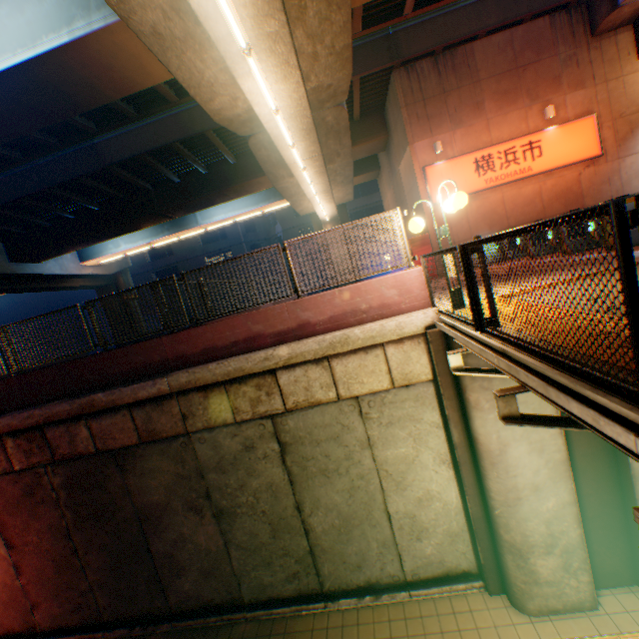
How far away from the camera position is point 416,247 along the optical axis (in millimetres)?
14281

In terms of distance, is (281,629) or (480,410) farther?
(281,629)

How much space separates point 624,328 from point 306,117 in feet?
32.6

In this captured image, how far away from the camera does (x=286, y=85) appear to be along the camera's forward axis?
810 centimetres

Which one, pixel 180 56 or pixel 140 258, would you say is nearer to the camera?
pixel 180 56

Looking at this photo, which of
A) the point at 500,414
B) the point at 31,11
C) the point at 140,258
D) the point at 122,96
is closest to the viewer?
the point at 500,414

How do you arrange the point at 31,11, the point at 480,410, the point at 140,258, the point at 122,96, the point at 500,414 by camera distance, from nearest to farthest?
the point at 500,414
the point at 480,410
the point at 31,11
the point at 122,96
the point at 140,258

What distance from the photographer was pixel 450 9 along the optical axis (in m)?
12.8

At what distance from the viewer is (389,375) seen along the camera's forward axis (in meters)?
6.73

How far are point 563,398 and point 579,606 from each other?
273 inches

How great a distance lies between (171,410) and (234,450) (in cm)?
172

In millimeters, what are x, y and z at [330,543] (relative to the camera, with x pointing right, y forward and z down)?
(268, 7457, 5232)

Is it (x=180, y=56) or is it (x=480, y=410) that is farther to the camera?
(x=180, y=56)

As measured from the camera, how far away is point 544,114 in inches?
506

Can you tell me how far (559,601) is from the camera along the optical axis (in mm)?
6188

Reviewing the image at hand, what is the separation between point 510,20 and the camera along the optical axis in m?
12.6

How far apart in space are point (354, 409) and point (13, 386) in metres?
8.49

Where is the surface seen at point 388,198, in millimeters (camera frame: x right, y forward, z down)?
(4731, 21781, -8270)

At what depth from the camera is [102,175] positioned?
1650 centimetres

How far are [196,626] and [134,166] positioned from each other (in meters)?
18.7

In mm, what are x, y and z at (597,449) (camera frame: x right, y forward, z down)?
(5286, 6074, 2477)

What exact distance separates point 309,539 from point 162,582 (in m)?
4.10

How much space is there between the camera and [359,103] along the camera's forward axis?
16094 mm
